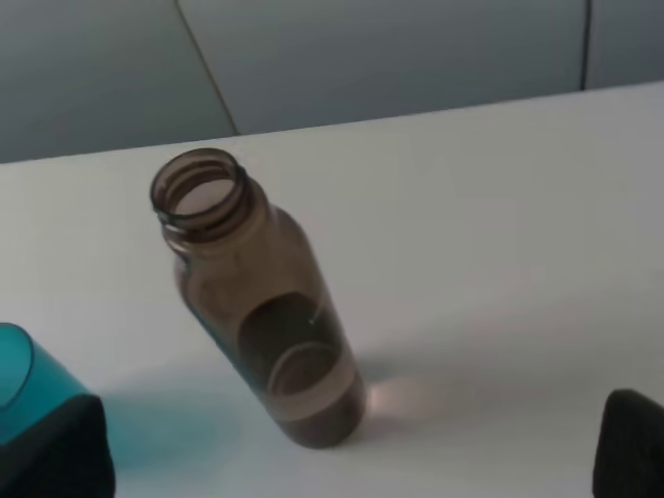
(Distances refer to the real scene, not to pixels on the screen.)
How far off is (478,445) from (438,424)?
0.02 m

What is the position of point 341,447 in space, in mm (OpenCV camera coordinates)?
(4, 113, 364)

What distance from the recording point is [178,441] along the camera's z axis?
1.275ft

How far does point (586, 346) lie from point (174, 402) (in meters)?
0.26

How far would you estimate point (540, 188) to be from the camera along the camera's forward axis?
457 millimetres

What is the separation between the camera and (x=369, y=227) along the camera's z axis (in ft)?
1.52

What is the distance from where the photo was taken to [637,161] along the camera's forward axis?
0.46m

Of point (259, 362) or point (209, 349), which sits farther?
point (209, 349)

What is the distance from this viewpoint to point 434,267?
431 mm

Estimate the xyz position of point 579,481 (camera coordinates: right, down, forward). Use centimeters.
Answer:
(12.5, 11.8, 32.6)

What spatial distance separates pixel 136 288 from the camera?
1.542ft

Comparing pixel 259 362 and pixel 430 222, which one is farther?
pixel 430 222

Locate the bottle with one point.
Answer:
[260,312]

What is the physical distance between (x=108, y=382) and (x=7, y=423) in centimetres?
11.0

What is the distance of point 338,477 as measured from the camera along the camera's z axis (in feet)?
1.15

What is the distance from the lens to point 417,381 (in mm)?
379
